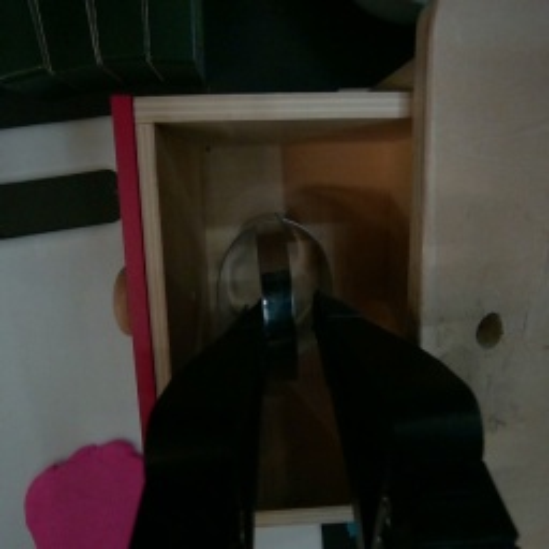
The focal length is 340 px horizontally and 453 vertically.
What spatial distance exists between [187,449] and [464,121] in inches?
3.75

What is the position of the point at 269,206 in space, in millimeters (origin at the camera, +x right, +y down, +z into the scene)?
(-2, -25, 164)

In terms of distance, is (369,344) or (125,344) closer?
(369,344)

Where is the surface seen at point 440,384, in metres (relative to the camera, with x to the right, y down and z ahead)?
(0.038, 0.019, 0.076)

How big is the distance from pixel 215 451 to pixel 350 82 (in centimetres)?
15.0

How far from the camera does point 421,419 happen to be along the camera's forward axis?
71 mm

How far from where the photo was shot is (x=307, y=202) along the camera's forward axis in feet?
0.540

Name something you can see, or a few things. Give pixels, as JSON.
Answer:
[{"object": "round metal cutter", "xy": [275, 262]}, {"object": "red drawer", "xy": [134, 260]}]

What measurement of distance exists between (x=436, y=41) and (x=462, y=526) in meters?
0.087

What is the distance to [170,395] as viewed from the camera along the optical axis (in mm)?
78

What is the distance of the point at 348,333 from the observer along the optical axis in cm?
10.2

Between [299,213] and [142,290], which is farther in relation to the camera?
[299,213]

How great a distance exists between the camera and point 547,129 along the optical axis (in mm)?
94

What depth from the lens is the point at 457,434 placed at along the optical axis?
7.1 centimetres

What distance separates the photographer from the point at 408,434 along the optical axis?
7.1 cm

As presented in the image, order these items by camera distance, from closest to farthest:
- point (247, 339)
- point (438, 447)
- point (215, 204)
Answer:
point (438, 447) < point (247, 339) < point (215, 204)

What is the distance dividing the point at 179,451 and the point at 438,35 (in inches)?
3.99

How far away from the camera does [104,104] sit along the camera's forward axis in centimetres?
16.0
